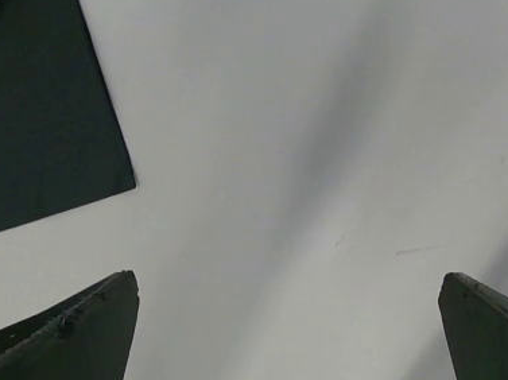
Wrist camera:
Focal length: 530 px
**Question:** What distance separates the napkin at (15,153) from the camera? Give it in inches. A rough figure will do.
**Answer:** 13 inches.

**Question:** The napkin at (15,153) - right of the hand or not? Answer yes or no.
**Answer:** no

